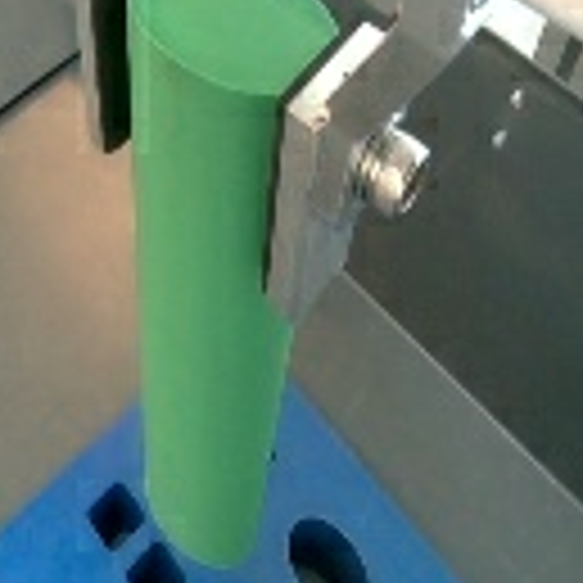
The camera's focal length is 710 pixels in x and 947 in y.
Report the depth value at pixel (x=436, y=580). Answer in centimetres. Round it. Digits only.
35
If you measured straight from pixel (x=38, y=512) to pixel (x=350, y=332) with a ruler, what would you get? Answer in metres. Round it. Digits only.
0.23
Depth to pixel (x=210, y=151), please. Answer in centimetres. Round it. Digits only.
13
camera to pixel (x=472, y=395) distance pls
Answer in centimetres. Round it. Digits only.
47
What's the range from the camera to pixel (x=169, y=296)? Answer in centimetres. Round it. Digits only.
15
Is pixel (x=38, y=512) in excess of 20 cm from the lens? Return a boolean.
true
